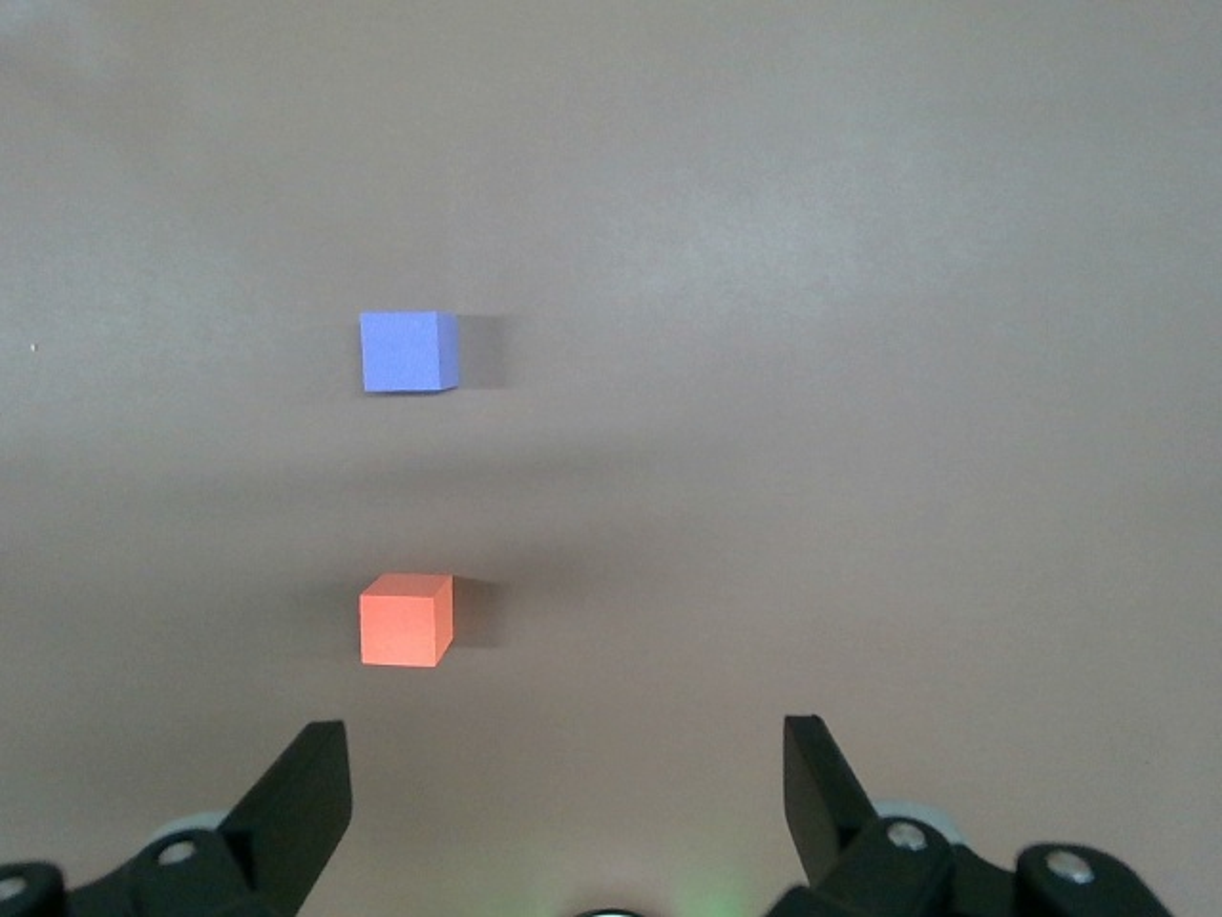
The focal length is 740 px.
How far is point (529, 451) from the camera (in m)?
0.640
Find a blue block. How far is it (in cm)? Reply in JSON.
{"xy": [409, 348], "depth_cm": 56.7}
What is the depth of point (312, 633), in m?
0.676
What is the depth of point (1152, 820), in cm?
67.6
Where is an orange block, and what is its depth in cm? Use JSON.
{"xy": [405, 606], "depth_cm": 60.4}
